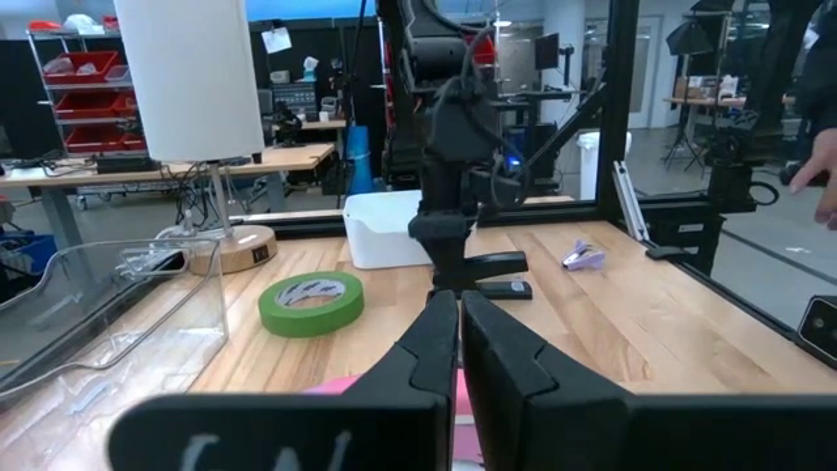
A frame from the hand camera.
Centering the tool tip on the green tape calls for a sideways translation of 152 millimetres to the left.
Along where the gripper points, the separation between its tips and the green tape is 296 millimetres.
To face the green tape head-on, the arm should shift in its camera frame down.
